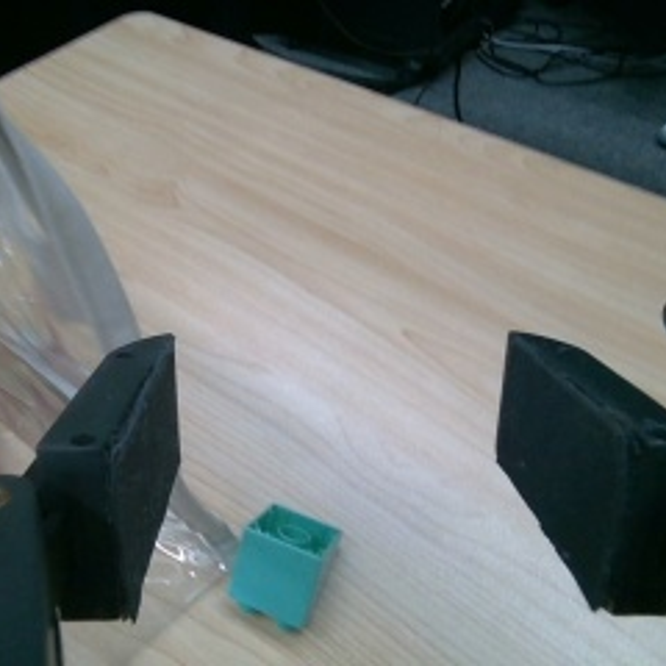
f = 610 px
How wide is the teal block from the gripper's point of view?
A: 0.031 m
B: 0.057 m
A
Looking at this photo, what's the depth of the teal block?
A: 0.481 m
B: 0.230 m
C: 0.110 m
B
